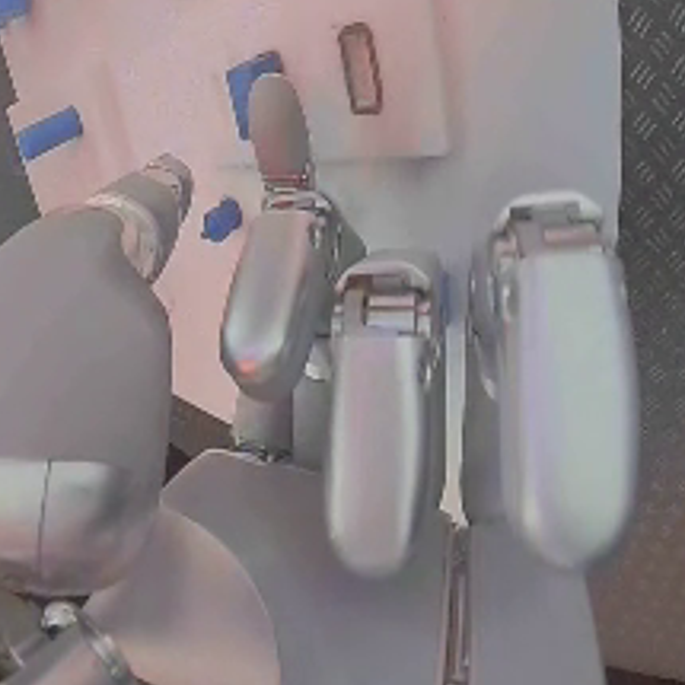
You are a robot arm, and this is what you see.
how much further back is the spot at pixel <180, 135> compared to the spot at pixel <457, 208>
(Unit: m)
0.036 m
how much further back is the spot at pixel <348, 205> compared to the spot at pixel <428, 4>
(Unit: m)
0.056 m
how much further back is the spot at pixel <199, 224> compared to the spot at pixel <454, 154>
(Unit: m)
0.079 m
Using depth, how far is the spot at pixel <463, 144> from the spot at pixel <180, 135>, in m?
0.130 m
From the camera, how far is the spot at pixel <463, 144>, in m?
0.134 m
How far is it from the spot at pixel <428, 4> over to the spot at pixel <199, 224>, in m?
0.152 m
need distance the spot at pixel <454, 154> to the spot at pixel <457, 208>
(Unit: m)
0.016 m
